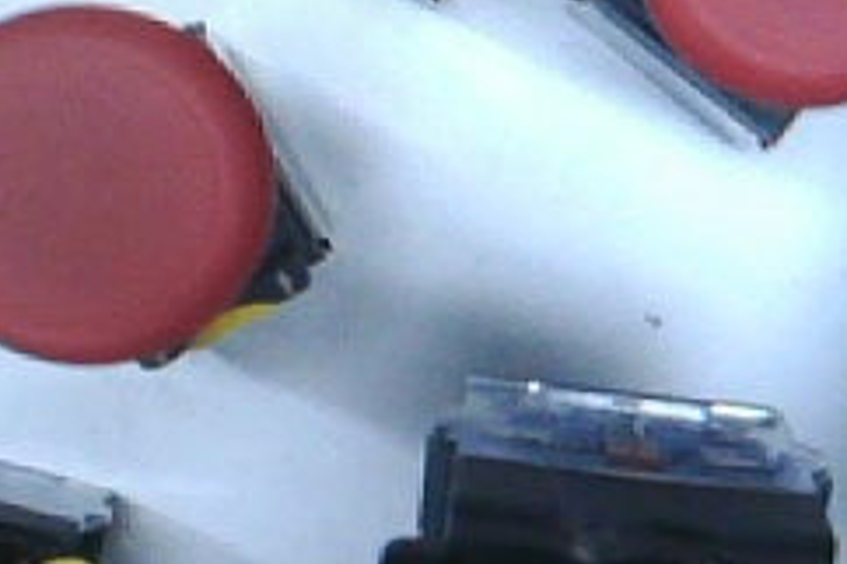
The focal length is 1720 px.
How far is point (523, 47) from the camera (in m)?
0.26
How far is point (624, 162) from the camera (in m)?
0.26
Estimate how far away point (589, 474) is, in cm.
15.0
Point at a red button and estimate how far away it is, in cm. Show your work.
Position in the image: (89, 187)
Edge pixels: (87, 8), (87, 359)
Size in the image = 359 − 8 = 351 px
Real size ≈ 3.7 cm
Distance from the camera = focal length × real size ÷ size in the image = 1720 × 3.7 ÷ 351 = 18.1 cm
